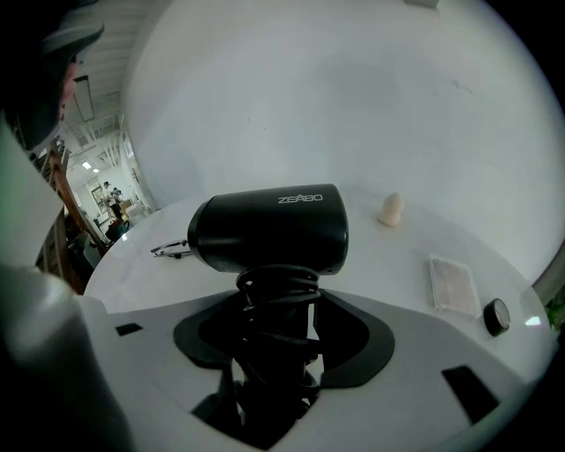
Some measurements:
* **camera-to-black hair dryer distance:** 9.1 centimetres
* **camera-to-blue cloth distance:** not in this picture
